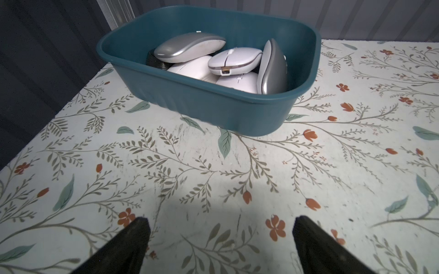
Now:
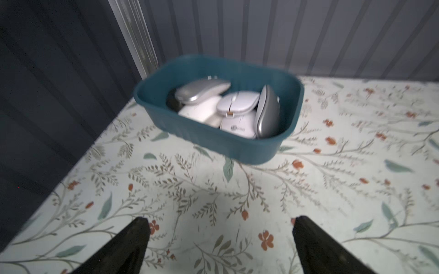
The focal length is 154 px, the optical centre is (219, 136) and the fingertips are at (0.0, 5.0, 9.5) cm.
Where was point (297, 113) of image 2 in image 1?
[316, 63]
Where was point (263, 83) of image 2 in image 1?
[266, 38]
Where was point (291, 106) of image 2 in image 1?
[302, 63]
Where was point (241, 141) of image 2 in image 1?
[243, 99]
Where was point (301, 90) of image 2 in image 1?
[318, 38]
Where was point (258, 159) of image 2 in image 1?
[262, 128]
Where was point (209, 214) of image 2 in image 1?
[201, 198]
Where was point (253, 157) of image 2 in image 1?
[256, 125]
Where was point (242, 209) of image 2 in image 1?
[243, 190]
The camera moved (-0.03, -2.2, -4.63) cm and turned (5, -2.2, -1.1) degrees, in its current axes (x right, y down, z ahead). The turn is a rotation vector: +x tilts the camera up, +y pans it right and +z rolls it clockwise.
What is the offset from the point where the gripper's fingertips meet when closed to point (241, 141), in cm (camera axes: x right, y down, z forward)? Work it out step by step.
In image 1: (243, 99)
Lens distortion: small, but non-square pixels can throw off triangulation
Estimated depth ≈ 16.9 cm
Right of the camera = (x - centre x) · depth / focal length = (241 - 219) · 16.9 / 154 = 2.4 cm
Down from the camera = (y - centre y) · depth / focal length = (141 - 136) · 16.9 / 154 = 0.5 cm
From the fingertips = (right, down, depth) - fingertips = (2.4, 0.5, 16.9) - (0.0, 5.0, 9.5) = (2.4, -4.5, 7.4) cm
Is that point where the fingertips would close? no
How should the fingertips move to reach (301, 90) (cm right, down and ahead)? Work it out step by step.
In image 1: (318, 38)
Lens distortion: small
Corrected for the turn = (318, 38) rotated by (-5, 2.2, 1.1) degrees = (323, 56)
Parallax in y = 56 - 90 = -34 px
Pixels from centre = 56 - 136 = -80 px
Depth = (focal length · move down - pixels from centre · move ahead) / parallax = (154 · (-2.2) - (-80) · (-4.63)) / (-34) = (-338.8 - 370.4) / (-34) = -709.2 / (-34) = 20.9 cm
Right of the camera ≈ 11.2 cm
Down from the camera ≈ -5.8 cm
From the fingertips = (right, down, depth) - fingertips = (11.2, -5.8, 20.9) - (0.0, 5.0, 9.5) = (11.2, -10.8, 11.4) cm
Is that point where the fingertips would close? no
